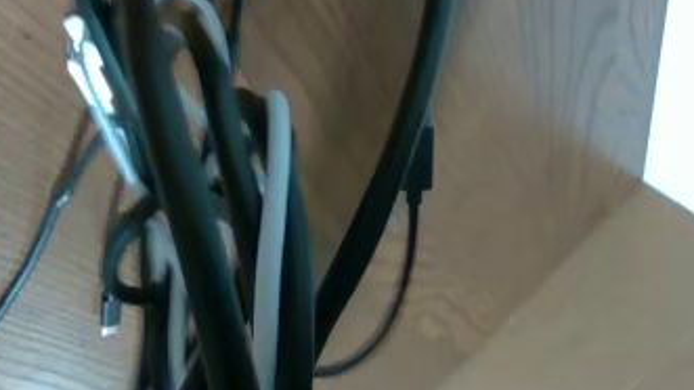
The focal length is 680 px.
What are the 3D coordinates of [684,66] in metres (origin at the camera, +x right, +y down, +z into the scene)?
(0.317, -0.122, 0.681)

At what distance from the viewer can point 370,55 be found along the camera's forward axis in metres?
0.373

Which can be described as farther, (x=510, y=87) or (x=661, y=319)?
(x=661, y=319)

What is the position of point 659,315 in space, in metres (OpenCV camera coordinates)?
(0.385, 0.151, 0.881)

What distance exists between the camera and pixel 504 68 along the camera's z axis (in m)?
0.486

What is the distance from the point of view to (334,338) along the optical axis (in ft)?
1.916

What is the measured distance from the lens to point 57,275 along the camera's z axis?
312mm

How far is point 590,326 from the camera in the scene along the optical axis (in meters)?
0.901

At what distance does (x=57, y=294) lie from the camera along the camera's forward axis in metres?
0.319

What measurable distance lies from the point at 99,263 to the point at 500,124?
13.06 inches

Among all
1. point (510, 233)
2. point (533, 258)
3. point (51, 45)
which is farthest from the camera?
point (533, 258)

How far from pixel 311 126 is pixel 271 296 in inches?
11.47

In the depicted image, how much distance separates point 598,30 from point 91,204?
16.55 inches

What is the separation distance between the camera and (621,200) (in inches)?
37.35

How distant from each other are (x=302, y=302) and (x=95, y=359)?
0.322 m

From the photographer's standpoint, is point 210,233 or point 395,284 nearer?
point 210,233

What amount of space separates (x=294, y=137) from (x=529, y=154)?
0.311 meters

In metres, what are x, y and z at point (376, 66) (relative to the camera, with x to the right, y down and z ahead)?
(0.015, -0.071, 0.383)

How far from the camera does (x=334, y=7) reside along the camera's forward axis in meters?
0.330

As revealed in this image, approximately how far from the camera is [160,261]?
34.7cm

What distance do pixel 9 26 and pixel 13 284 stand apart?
0.127 meters

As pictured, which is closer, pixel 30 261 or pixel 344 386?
pixel 30 261

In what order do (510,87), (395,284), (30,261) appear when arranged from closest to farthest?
(30,261)
(510,87)
(395,284)
